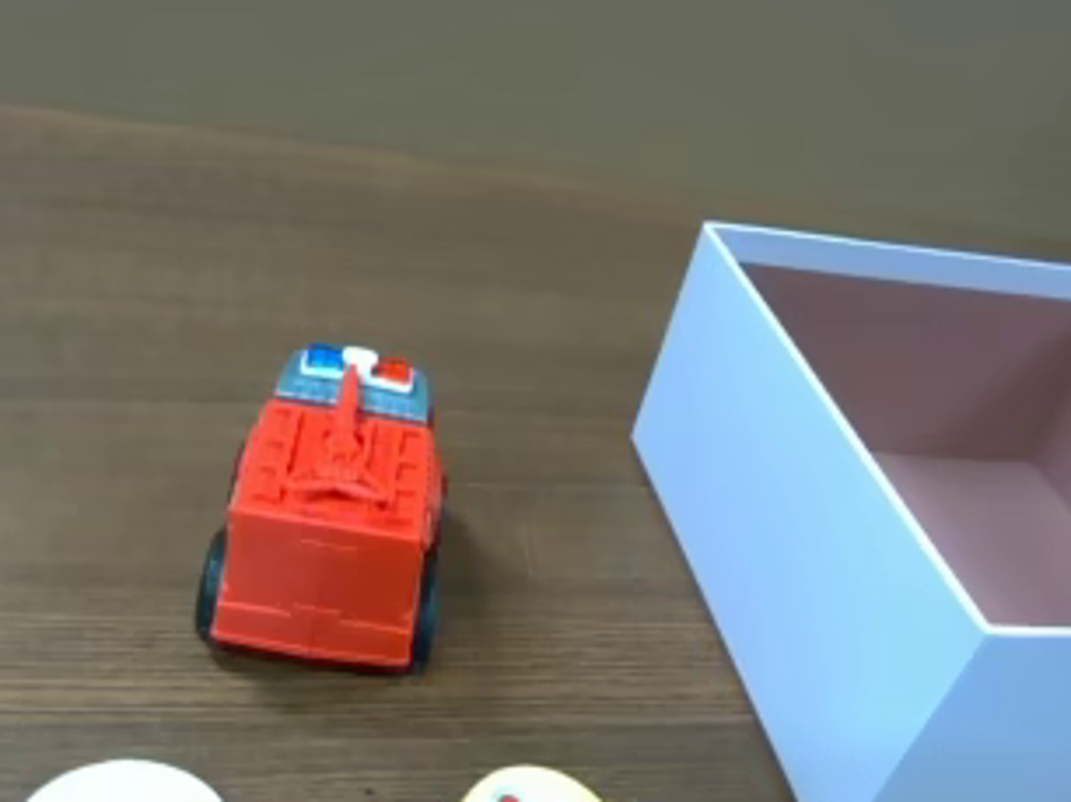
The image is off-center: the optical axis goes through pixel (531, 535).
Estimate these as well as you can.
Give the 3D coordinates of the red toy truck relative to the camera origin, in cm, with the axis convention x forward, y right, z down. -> (28.1, -5.1, 1.2)
